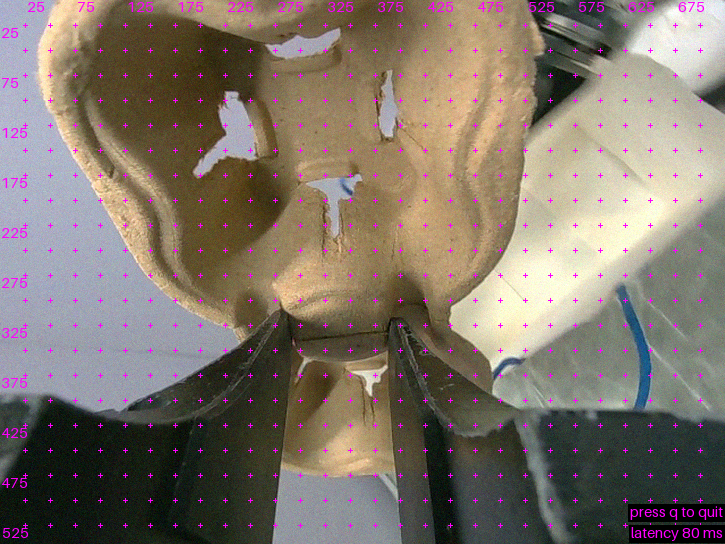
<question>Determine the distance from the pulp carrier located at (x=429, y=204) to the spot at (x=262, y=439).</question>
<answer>It's about 7.4 cm.</answer>
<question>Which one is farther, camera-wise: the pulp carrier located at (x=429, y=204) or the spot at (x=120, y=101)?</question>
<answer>It would be the pulp carrier located at (x=429, y=204).</answer>
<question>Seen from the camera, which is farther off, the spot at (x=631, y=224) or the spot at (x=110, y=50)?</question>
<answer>The spot at (x=631, y=224) is further.</answer>
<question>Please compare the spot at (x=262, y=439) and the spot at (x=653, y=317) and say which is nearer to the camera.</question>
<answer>The spot at (x=262, y=439), I think.</answer>
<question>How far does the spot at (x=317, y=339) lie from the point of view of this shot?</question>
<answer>I'd estimate 14.2 cm.</answer>
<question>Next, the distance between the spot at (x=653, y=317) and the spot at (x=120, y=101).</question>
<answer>51.3 cm</answer>
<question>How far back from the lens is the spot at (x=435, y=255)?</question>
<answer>12.9 cm from the camera.</answer>
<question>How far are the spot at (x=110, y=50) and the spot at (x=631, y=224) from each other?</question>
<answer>Looks like 53.3 cm.</answer>
